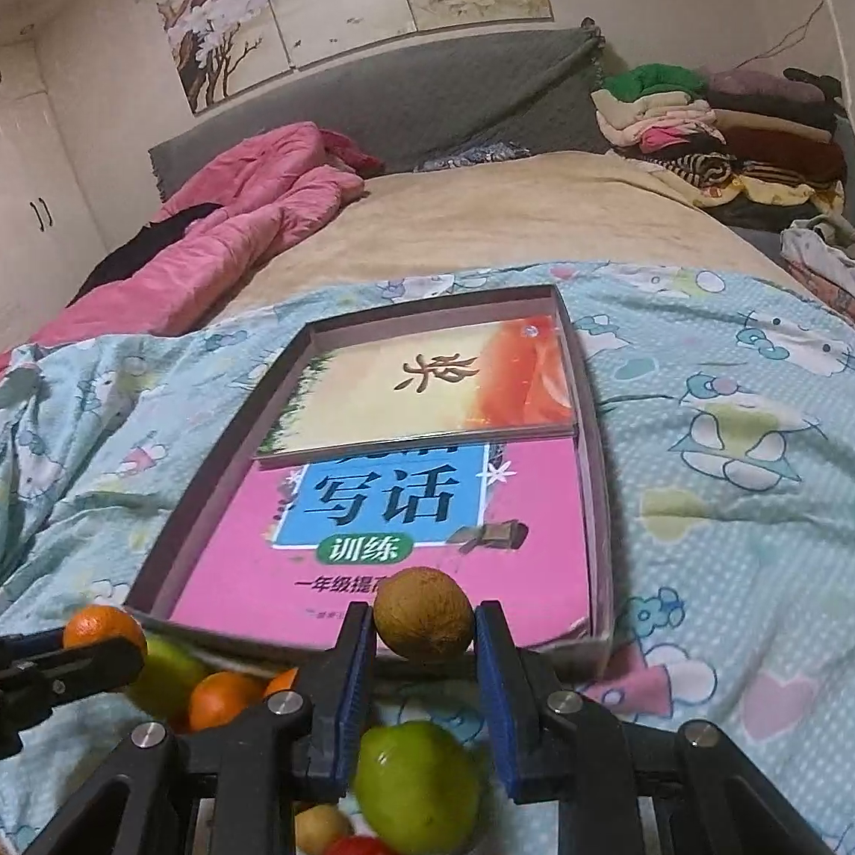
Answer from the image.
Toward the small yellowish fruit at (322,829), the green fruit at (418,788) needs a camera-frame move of 0.036 meters left, 0.032 meters down and 0.010 meters forward.
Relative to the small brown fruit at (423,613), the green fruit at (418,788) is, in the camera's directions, 0.002 meters left, 0.065 meters down and 0.016 meters forward.
